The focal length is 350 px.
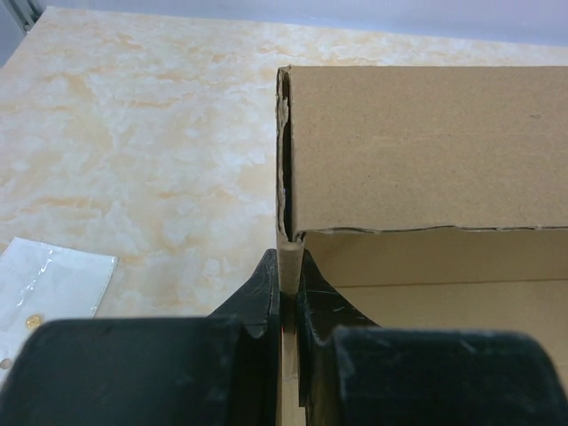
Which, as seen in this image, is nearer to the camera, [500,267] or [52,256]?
[500,267]

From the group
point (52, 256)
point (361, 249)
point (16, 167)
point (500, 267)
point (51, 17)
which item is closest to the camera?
point (361, 249)

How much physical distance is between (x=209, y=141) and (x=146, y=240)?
129 mm

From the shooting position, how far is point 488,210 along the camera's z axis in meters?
0.076

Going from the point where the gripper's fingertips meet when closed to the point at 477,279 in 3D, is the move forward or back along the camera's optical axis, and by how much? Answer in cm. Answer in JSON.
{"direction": "forward", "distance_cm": 9.3}

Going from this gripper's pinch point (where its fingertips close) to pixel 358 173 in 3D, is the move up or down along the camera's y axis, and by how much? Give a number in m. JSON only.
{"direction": "up", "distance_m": 0.029}

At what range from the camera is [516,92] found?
9.7 cm

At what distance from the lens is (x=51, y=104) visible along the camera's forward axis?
15.68 inches

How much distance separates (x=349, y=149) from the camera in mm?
85

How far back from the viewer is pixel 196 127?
1.276ft

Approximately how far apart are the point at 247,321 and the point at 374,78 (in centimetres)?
7.4

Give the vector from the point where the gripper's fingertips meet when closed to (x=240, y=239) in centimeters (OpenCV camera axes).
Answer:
(-4.6, 0.4, 17.1)

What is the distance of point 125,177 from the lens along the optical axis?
0.350 metres

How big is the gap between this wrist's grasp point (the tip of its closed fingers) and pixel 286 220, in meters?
0.071

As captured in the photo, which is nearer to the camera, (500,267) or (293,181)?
(293,181)

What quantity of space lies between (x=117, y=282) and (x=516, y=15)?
24.35 inches

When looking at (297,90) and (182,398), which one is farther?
(297,90)

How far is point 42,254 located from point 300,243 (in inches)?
12.28

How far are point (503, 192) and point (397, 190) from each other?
0.025 meters

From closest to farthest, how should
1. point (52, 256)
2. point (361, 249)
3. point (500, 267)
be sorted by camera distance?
point (361, 249)
point (500, 267)
point (52, 256)

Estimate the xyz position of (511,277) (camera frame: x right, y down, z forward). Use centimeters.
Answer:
(15.7, 4.5, 24.1)

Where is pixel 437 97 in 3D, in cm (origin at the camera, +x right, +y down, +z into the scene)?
(4.1, -3.2, 9.5)

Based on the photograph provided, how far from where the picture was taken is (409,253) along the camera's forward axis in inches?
7.92

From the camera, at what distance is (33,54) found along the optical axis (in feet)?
1.450

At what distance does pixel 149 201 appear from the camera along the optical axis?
13.24 inches

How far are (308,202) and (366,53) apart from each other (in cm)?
46.5

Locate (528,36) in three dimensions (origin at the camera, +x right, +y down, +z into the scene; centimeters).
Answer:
(36.1, -26.6, 51.5)
